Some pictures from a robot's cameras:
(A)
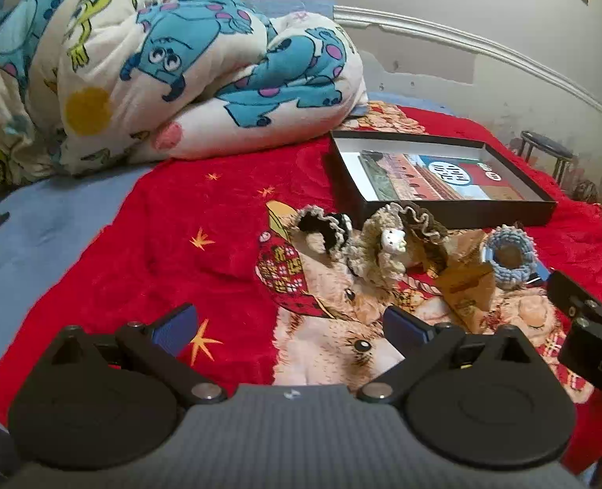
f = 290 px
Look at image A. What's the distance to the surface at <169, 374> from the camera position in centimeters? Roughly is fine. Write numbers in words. Six centimetres.
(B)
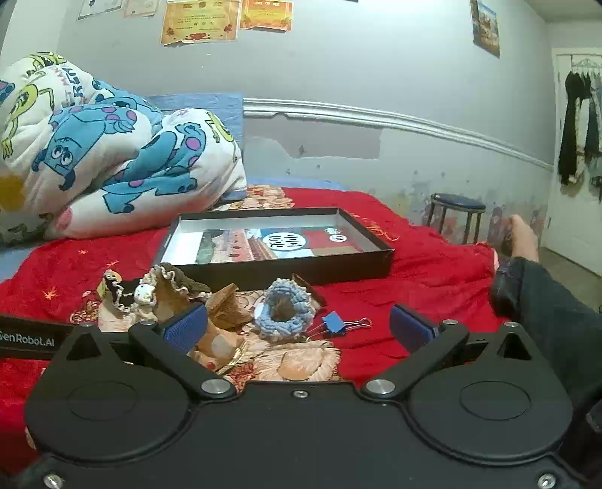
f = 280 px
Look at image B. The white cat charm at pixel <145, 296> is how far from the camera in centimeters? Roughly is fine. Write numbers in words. Twenty-four centimetres.
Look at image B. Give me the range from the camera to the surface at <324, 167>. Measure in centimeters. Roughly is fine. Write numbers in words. One hundred thirty-eight centimetres.
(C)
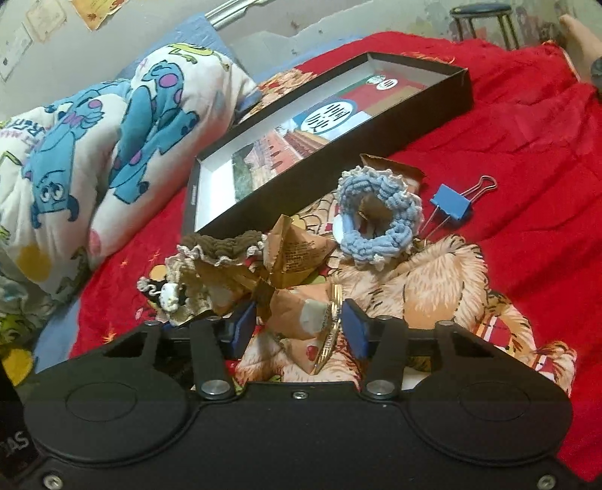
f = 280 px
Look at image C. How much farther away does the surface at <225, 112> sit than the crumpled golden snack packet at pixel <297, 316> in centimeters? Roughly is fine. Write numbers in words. Thirty-six centimetres.
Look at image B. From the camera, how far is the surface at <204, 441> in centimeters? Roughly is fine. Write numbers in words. Four centimetres.
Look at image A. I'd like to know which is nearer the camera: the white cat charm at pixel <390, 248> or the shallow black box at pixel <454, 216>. The white cat charm.
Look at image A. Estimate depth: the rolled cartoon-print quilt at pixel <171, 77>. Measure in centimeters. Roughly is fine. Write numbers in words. Thirty-six centimetres.
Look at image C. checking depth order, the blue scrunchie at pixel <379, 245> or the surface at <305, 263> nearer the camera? The blue scrunchie at pixel <379, 245>.
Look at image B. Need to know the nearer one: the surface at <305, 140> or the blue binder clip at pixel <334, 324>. The blue binder clip at pixel <334, 324>.
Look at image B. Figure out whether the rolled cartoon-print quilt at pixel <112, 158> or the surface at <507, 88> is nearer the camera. The rolled cartoon-print quilt at pixel <112, 158>.
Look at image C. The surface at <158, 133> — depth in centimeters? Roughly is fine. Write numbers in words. Forty centimetres.
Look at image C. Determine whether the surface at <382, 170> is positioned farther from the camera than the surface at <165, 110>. No.
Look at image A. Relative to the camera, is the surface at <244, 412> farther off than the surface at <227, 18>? No.
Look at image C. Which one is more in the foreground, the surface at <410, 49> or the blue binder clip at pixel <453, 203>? The blue binder clip at pixel <453, 203>.
